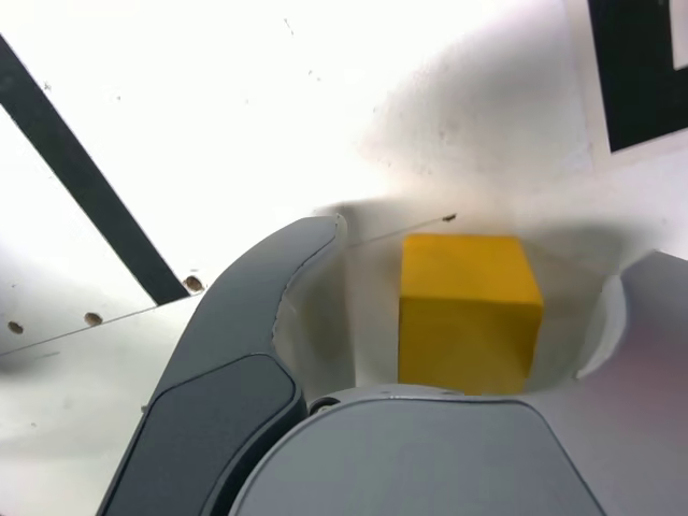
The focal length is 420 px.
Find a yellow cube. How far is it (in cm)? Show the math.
Position in the image: (471, 300)
Edge pixels: (399, 312), (541, 317)
Size in the image = sqrt((541 - 399)^2 + (317 - 312)^2) = 142 px
Actual size ≈ 3.7 cm
Depth = focal length * actual size / size in the image = 420 * 3.7 / 142 = 10.9 cm
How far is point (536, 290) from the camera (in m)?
0.12
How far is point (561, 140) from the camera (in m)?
0.13
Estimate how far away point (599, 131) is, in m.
0.12
